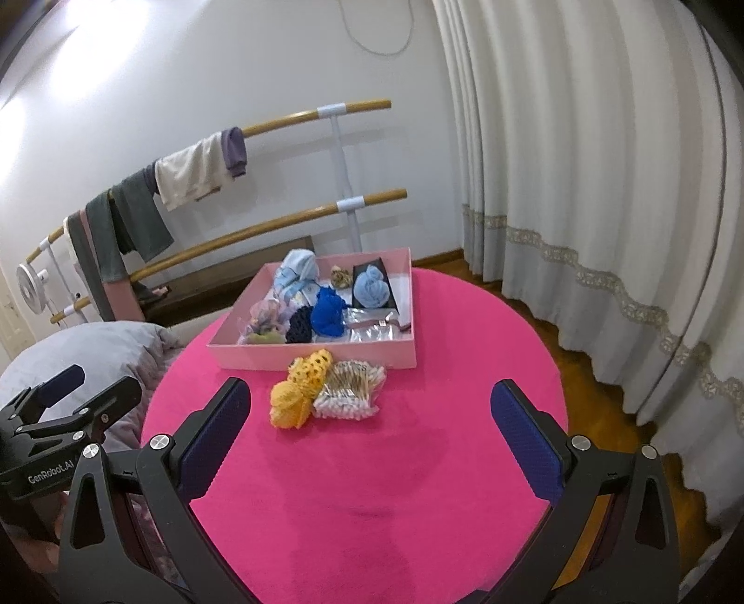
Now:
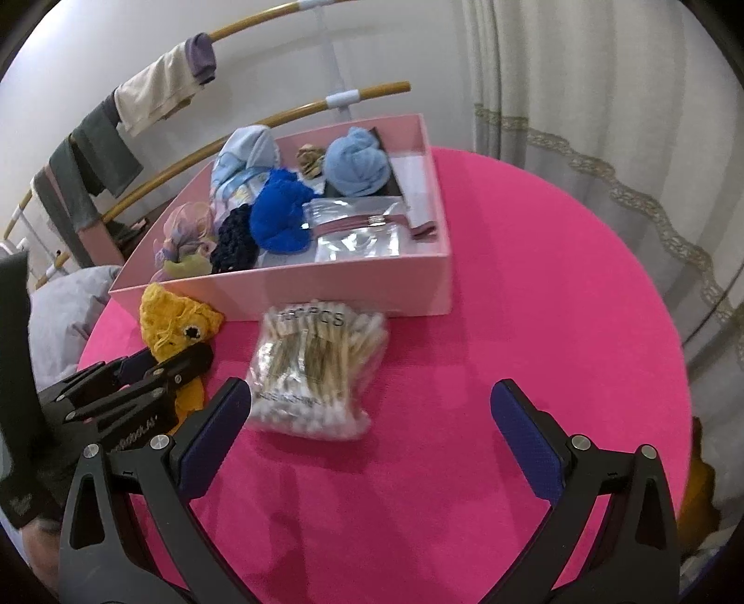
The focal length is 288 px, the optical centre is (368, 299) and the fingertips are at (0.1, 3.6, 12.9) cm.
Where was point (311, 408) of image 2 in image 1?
[353, 400]
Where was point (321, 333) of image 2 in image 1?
[356, 373]
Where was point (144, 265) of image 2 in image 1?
[232, 332]
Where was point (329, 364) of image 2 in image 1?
[360, 386]
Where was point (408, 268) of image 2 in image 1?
[397, 346]
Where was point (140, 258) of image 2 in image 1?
[228, 327]
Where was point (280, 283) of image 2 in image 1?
[332, 351]
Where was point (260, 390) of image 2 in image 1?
[329, 395]
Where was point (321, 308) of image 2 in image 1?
[356, 362]
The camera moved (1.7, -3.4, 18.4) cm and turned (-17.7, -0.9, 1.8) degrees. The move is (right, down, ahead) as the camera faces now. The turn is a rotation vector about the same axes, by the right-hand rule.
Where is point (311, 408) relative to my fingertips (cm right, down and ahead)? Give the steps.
Same point in image 1: (353, 400)
Lens distortion: small
With the camera's turn undone = (353, 400) rotated by (17.7, 0.9, -1.8) degrees = (360, 307)
Shift in y = 307 - 408 = -101 px
Pixels from centre = 307 - 299 = 8 px
Depth = (focal length * move down - pixels from centre * move ahead) / shift = (288 * (-3.4) - 8 * 18.4) / (-101) = (-979.2 - 147.2) / (-101) = -1126.4 / (-101) = 11.2 cm
Right of the camera ~ -2.4 cm
Down from the camera ~ 4.5 cm
Offset = (right, down, depth) - fingertips = (-2.4, 4.5, 11.2) - (0.1, 3.6, 12.9) = (-2.5, 0.9, -1.7) cm
Would the fingertips close on that exact spot? maybe
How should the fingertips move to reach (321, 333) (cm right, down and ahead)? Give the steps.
Same point in image 1: (356, 373)
Lens distortion: small
With the camera's turn undone = (356, 373) rotated by (17.7, 0.9, -1.8) degrees = (362, 283)
Shift in y = 283 - 333 = -50 px
Pixels from centre = 283 - 299 = -16 px
Depth = (focal length * move down - pixels from centre * move ahead) / shift = (288 * (-3.4) - (-16) * 18.4) / (-50) = (-979.2 - (-294.4)) / (-50) = -684.8 / (-50) = 13.7 cm
Right of the camera = (x - centre x) * depth / focal length = (321 - 368) * 13.7 / 288 = -2.2 cm
Down from the camera = (y - centre y) * depth / focal length = (333 - 299) * 13.7 / 288 = 1.6 cm
Offset = (right, down, depth) - fingertips = (-2.2, 1.6, 13.7) - (0.1, 3.6, 12.9) = (-2.3, -2.0, 0.8) cm
Would the fingertips close on that exact spot? maybe
